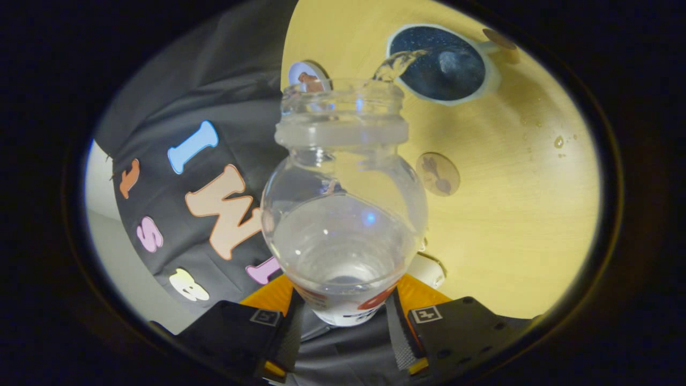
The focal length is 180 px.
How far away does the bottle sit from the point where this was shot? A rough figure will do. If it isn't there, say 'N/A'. approx. 6cm
